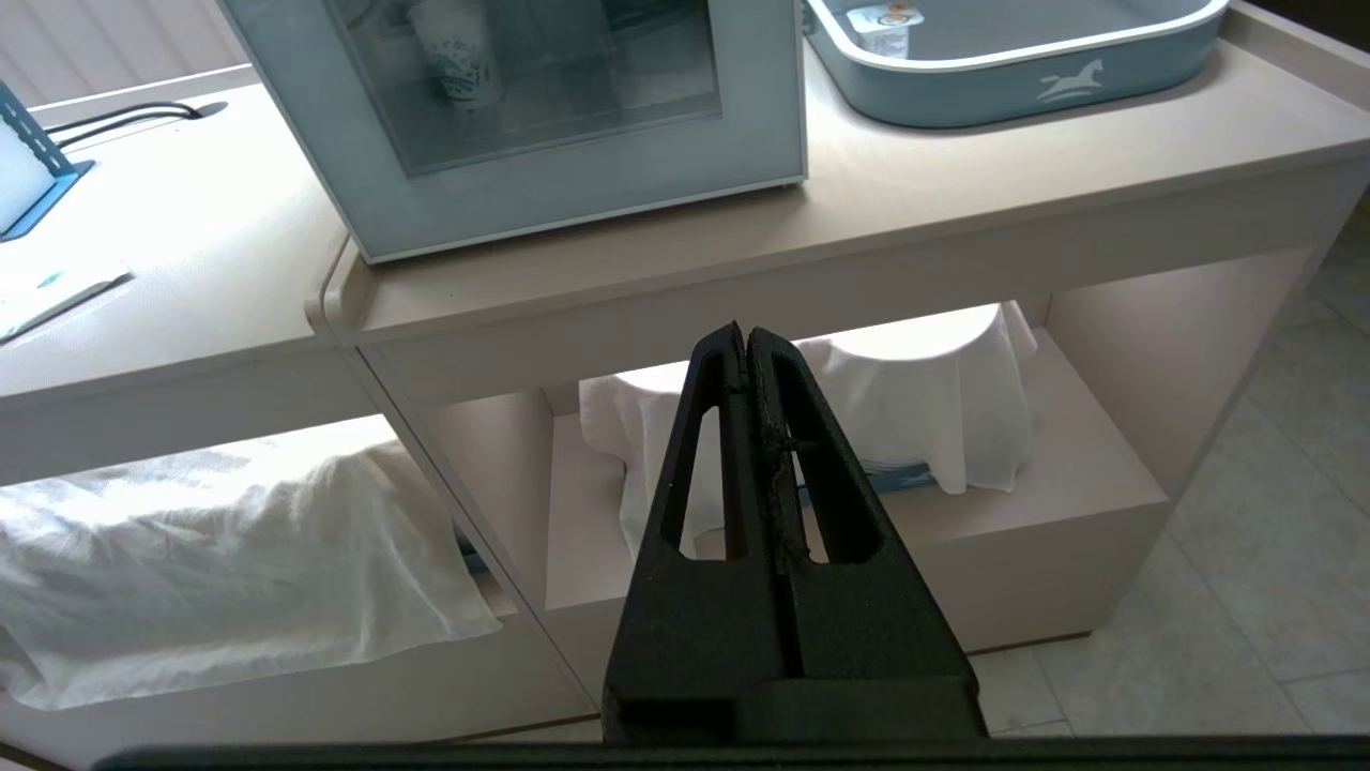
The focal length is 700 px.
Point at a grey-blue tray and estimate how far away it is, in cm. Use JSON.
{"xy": [1029, 81], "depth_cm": 59.4}
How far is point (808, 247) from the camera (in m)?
0.53
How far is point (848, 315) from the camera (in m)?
0.59
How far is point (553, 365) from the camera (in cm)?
59.8
